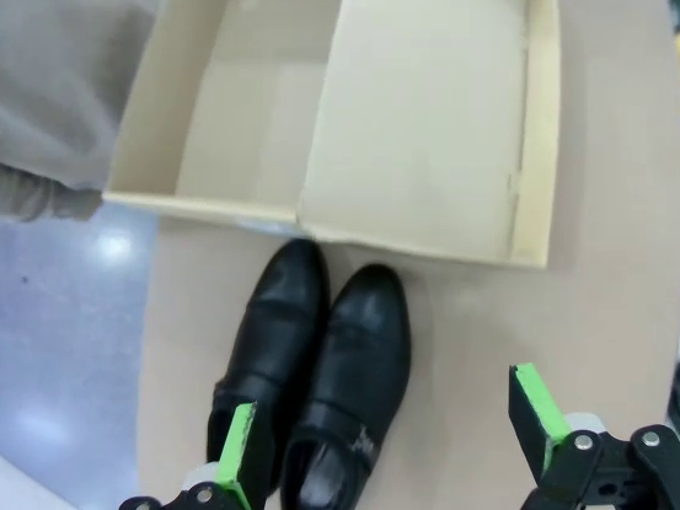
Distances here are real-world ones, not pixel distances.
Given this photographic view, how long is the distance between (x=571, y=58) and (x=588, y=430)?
1.528 feet

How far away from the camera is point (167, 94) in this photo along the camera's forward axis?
0.456 meters

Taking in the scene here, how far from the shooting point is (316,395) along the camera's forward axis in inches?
14.77

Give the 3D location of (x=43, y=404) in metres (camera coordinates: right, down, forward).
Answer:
(-1.336, 0.655, 1.605)

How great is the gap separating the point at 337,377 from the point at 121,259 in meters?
1.424

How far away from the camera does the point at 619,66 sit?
1.314 ft

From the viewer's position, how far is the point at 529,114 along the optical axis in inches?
16.42

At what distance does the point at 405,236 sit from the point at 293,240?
0.416 feet

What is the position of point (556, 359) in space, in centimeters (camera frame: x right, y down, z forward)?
(21.0, 10.1, 38.9)

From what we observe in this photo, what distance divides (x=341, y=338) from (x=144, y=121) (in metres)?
0.305

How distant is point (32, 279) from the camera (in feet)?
5.455

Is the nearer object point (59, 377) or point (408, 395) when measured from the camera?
point (408, 395)

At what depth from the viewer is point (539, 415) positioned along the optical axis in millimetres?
96

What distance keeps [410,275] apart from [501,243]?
0.095m

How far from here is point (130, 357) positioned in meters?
1.492

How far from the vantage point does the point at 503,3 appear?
0.425 meters

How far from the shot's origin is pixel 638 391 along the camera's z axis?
0.362 meters

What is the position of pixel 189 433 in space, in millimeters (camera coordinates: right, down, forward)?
(-179, 208, 476)

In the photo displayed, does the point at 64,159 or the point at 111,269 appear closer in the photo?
the point at 64,159

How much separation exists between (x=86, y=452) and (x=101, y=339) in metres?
0.513

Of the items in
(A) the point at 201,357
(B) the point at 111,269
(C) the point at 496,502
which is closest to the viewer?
(C) the point at 496,502

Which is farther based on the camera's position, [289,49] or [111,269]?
[111,269]

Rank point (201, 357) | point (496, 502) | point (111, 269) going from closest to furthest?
1. point (496, 502)
2. point (201, 357)
3. point (111, 269)
